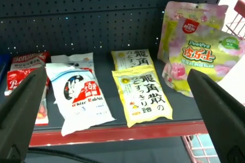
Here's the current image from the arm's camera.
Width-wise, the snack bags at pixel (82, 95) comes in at 11.8cm.
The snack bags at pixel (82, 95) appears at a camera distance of 45.6cm.
